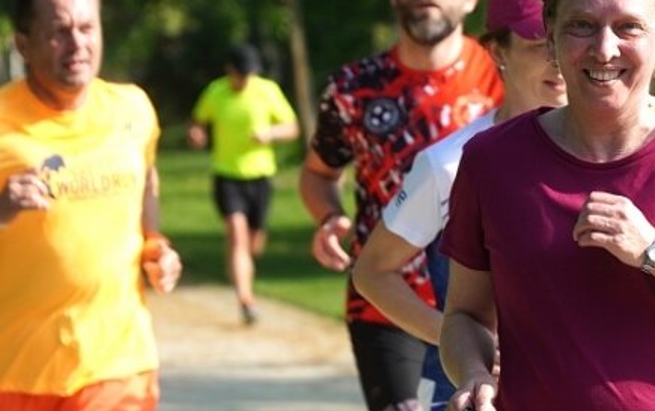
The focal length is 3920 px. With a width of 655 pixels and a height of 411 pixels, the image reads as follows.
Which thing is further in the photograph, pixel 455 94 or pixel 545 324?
pixel 455 94

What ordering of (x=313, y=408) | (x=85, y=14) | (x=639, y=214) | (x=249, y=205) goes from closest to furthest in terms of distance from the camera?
1. (x=639, y=214)
2. (x=85, y=14)
3. (x=313, y=408)
4. (x=249, y=205)

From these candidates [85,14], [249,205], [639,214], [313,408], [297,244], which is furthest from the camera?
[297,244]

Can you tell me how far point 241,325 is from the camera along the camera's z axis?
91.0 feet

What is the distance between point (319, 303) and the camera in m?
30.1

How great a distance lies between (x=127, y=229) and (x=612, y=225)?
16.0 feet

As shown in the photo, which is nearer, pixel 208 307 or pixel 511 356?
pixel 511 356

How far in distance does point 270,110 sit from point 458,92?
17.9 m

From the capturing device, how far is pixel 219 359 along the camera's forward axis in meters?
24.6

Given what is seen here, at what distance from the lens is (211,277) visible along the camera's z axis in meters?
34.7

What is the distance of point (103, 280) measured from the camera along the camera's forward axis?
1089 cm

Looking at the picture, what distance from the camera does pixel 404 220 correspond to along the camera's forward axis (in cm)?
921

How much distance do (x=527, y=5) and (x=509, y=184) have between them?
2402 mm

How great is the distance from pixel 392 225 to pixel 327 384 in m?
13.1

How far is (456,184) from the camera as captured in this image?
23.5 feet

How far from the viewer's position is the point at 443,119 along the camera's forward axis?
11411mm

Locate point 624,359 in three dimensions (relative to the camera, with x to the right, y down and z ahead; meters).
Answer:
(0.51, 0.26, 6.68)

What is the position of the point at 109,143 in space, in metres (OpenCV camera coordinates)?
(-0.61, -0.17, 11.05)

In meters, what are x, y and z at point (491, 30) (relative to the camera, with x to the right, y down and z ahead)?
(0.40, -0.42, 9.50)

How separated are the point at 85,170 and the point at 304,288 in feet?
70.9

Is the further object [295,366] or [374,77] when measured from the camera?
[295,366]

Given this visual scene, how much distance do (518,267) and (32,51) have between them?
4356 mm

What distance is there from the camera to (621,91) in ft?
21.9
